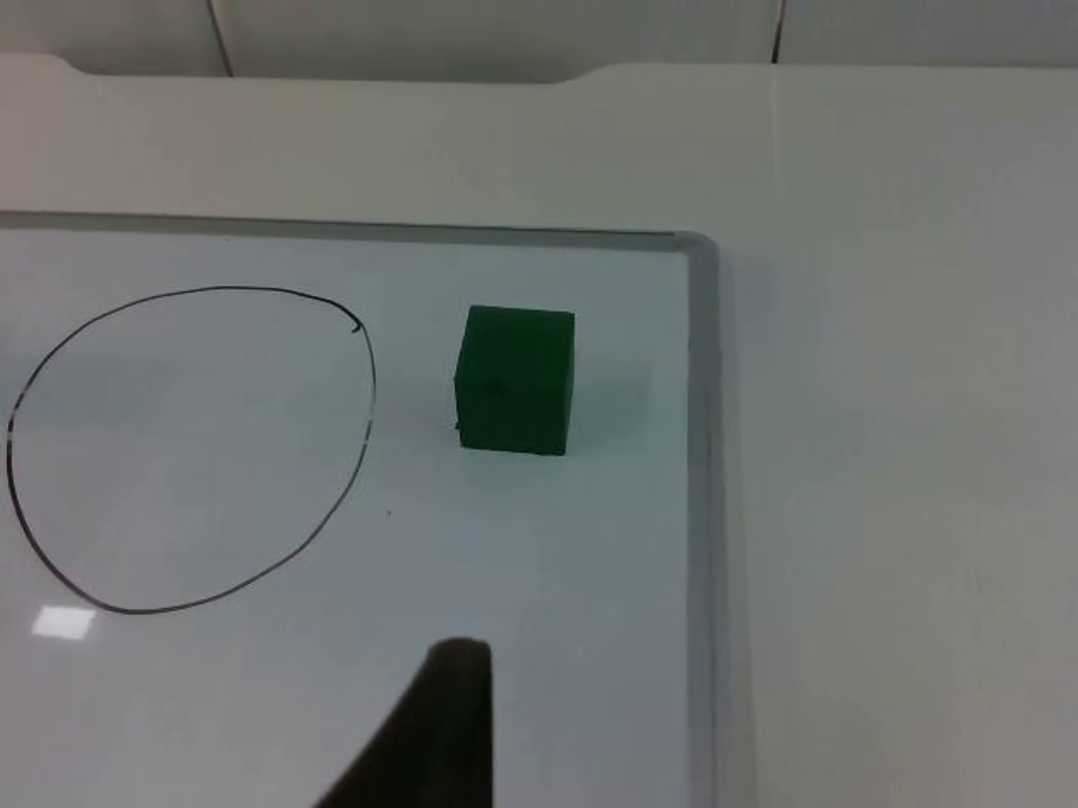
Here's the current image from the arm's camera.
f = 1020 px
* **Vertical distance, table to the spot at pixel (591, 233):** 0.000 m
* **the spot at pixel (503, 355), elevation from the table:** 0.055 m
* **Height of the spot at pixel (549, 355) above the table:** 0.055 m
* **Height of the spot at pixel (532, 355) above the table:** 0.055 m
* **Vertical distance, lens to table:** 0.375 m
